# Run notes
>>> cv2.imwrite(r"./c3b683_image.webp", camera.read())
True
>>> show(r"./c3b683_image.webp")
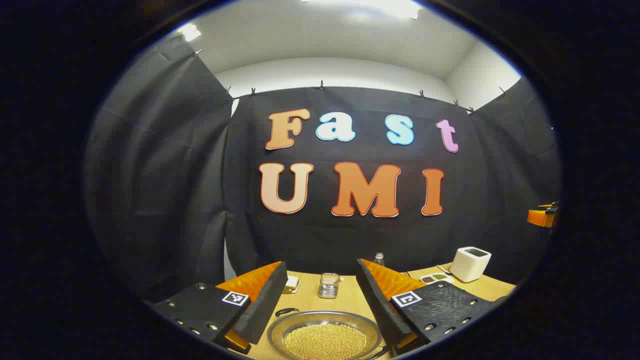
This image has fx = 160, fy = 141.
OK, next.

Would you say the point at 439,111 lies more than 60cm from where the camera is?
Yes
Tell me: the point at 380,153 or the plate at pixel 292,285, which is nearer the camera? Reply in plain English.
Out of the point at 380,153 and the plate at pixel 292,285, closest to the camera is the plate at pixel 292,285.
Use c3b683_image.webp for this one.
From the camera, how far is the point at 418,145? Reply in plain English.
The camera's distance to the point at 418,145 comes out to 82.6cm.
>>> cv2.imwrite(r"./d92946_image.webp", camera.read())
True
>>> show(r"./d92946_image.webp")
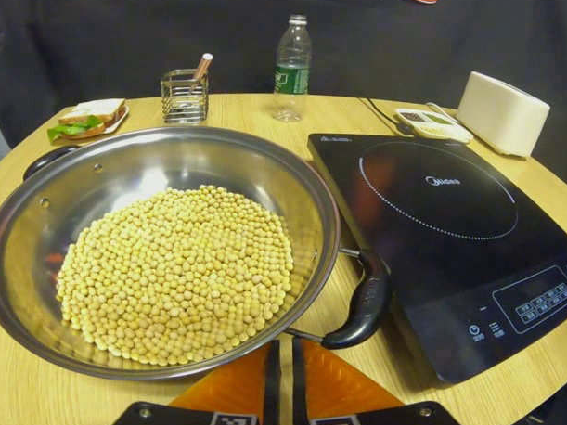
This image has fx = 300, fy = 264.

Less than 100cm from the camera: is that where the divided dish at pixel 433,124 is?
Yes
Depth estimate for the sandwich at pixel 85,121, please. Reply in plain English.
The camera is separated from the sandwich at pixel 85,121 by 41.5cm.
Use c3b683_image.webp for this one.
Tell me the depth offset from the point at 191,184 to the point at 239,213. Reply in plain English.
The depth of the point at 239,213 exceeds that of the point at 191,184 by 25.7cm.
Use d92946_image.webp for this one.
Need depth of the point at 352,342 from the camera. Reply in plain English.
The camera depth at the point at 352,342 is 14.2cm.
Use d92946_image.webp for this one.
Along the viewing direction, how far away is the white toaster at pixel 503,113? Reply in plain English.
The z-distance from the camera to the white toaster at pixel 503,113 is 47.6cm.
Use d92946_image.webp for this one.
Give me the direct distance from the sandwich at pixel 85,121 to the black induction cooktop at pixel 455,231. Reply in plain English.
Between the sandwich at pixel 85,121 and the black induction cooktop at pixel 455,231, the distance is 57.2cm.
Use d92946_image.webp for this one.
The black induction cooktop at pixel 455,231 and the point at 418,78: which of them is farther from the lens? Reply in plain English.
Of the two, the black induction cooktop at pixel 455,231 and the point at 418,78, the farther is the point at 418,78.
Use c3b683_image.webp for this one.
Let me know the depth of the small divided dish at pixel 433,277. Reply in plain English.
The camera is separated from the small divided dish at pixel 433,277 by 50.3cm.
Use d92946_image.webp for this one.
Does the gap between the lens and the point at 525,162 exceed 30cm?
Yes
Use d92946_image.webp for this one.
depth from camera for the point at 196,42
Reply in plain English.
In camera coordinates, the point at 196,42 has a depth of 61.9cm.
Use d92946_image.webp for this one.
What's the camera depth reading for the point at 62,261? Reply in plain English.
Seen from the camera, the point at 62,261 lies at a depth of 19.9cm.
